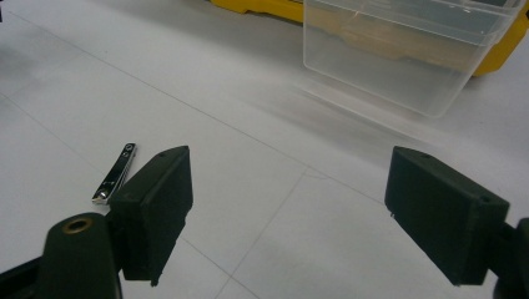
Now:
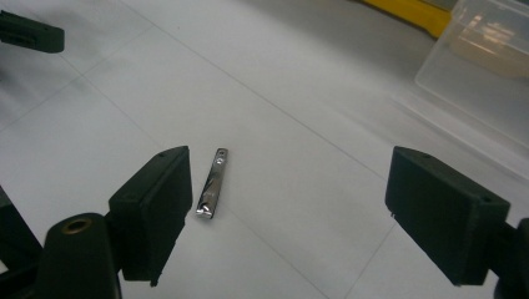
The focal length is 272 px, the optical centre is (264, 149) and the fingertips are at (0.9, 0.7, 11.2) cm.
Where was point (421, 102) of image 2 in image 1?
[319, 86]
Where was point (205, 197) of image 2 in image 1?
[104, 185]
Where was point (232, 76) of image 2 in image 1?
[150, 84]
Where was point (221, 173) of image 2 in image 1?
[125, 165]
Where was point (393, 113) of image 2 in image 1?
[296, 99]
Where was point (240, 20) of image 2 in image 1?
[162, 40]
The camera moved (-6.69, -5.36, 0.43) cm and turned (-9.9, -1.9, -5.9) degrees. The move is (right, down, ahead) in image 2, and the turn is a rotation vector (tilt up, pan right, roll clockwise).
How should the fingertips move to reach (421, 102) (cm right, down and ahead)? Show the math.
Match in image 1: (319, 86)
Lens distortion: small
With the camera's turn undone = (319, 86) rotated by (9.9, 1.9, 5.9) degrees = (341, 40)
Disparity in x = 341 - 421 = -80 px
Pixels from centre = 341 - 264 = 77 px
Depth = (focal length × move right - pixels from centre × move ahead) / disparity = (272 × (-6.69) - 77 × 0.43) / (-80) = (-1819.68 - 33.11) / (-80) = -1852.79 / (-80) = 23.2 cm
Right of the camera = (x - centre x) × depth / focal length = (421 - 264) × 23.2 / 272 = 13.4 cm
Down from the camera = (y - centre y) × depth / focal length = (102 - 149) × 23.2 / 272 = -4.0 cm
From the fingertips = (right, down, depth) - fingertips = (13.4, -4.0, 23.2) - (0.9, 0.7, 11.2) = (12.5, -4.7, 12.0) cm
Would closing now pinch that exact spot? no
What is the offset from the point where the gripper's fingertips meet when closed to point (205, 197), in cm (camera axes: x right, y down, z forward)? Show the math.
Match in image 1: (104, 185)
Lens distortion: small
With the camera's turn undone = (104, 185) rotated by (9.9, 1.9, 5.9) degrees = (116, 122)
Disparity in x = 116 - 205 = -89 px
Pixels from centre = 116 - 264 = -148 px
Depth = (focal length × move right - pixels from centre × move ahead) / disparity = (272 × (-6.69) - (-148) × 0.43) / (-89) = (-1819.68 - (-63.64)) / (-89) = -1756.04 / (-89) = 19.7 cm
Right of the camera = (x - centre x) × depth / focal length = (205 - 264) × 19.7 / 272 = -4.3 cm
Down from the camera = (y - centre y) × depth / focal length = (197 - 149) × 19.7 / 272 = 3.5 cm
From the fingertips = (right, down, depth) - fingertips = (-4.3, 3.5, 19.7) - (0.9, 0.7, 11.2) = (-5.2, 2.8, 8.5) cm
Would closing now pinch that exact spot? no
